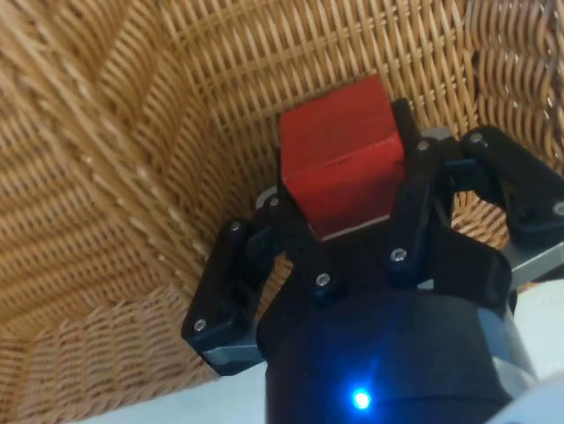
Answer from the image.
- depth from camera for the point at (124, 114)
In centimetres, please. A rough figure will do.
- 21 cm.
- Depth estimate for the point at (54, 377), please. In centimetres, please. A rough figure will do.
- 36 cm.
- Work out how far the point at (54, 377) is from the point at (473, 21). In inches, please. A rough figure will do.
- 13 in.
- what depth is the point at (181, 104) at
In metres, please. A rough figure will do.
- 0.24 m.
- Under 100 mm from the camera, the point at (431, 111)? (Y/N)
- N.
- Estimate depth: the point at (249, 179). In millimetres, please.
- 286 mm.
